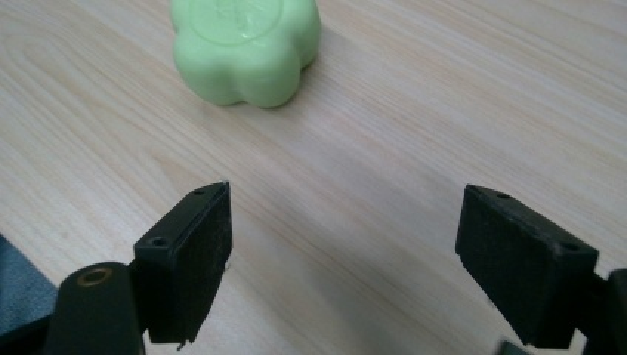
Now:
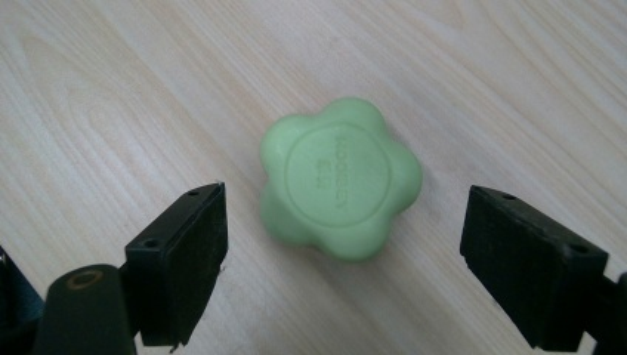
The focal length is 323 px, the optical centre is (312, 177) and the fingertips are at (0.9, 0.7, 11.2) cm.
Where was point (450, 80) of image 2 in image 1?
out of view
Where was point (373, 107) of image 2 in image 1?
out of view
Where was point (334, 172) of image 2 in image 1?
[232, 5]
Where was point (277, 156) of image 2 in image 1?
[181, 6]
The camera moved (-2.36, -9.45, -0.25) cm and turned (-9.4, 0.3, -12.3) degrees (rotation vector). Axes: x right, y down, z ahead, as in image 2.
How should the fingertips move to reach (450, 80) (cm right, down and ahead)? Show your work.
In image 1: out of view, so can't triangulate
Depth: about 16.0 cm
Right of the camera = (x - centre x) * depth / focal length = (450 - 312) * 16.0 / 323 = 6.8 cm
Down from the camera = (y - centre y) * depth / focal length = (80 - 177) * 16.0 / 323 = -4.8 cm
From the fingertips = (right, down, depth) - fingertips = (6.8, -4.8, 16.0) - (0.9, 0.7, 11.2) = (5.9, -5.5, 4.8) cm
Between the fingers? no
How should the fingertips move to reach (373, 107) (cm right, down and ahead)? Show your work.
In image 1: out of view, so can't triangulate
Depth: about 12.8 cm
Right of the camera = (x - centre x) * depth / focal length = (373 - 312) * 12.8 / 323 = 2.4 cm
Down from the camera = (y - centre y) * depth / focal length = (107 - 177) * 12.8 / 323 = -2.8 cm
From the fingertips = (right, down, depth) - fingertips = (2.4, -2.8, 12.8) - (0.9, 0.7, 11.2) = (1.5, -3.5, 1.6) cm
Between the fingers? no
